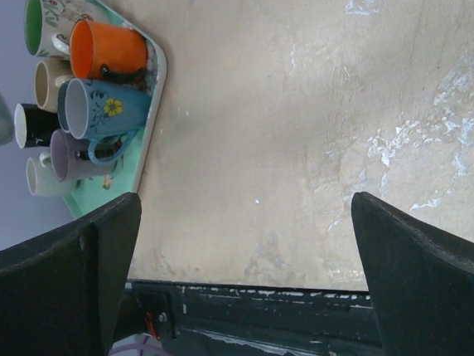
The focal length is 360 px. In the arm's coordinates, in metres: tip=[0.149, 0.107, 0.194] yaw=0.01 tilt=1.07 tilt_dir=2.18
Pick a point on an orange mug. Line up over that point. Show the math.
Orange mug: at (107, 49)
Going straight down, the gripper lands at: (419, 166)
Gap right in the image ≈ -0.390 m
Gap up in the image ≈ 0.140 m
Image right, in the arm's axes = (cos(yaw), sin(yaw)) = (cos(0.01), sin(0.01)) = (1.000, 0.010)
Image up, in the arm's axes = (-sin(yaw), cos(yaw)) = (-0.010, 1.000)
Move = gap right * image right + gap up * image up = -0.390 * (1.000, 0.010) + 0.140 * (-0.010, 1.000) = (-0.391, 0.136) m
Target = tip + move = (0.149, 0.107) + (-0.391, 0.136) = (-0.242, 0.243) m
Length of the move = sqrt((-0.391)^2 + 0.136^2) = 0.414 m
Lined up before moving (within 0.02 m)? 0.414 >= 0.02, so no
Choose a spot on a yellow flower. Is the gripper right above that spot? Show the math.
Yellow flower: at (114, 107)
Going straight down, the gripper lands at: (419, 166)
Gap right in the image ≈ -0.372 m
Gap up in the image ≈ 0.060 m
Image right, in the arm's axes = (cos(yaw), sin(yaw)) = (cos(0.01), sin(0.01)) = (1.000, 0.010)
Image up, in the arm's axes = (-sin(yaw), cos(yaw)) = (-0.010, 1.000)
Move = gap right * image right + gap up * image up = -0.372 * (1.000, 0.010) + 0.060 * (-0.010, 1.000) = (-0.373, 0.056) m
Target = tip + move = (0.149, 0.107) + (-0.373, 0.056) = (-0.224, 0.163) m
Length of the move = sqrt((-0.373)^2 + 0.056^2) = 0.377 m
Lined up (within 0.02 m)? 0.377 >= 0.02, so no
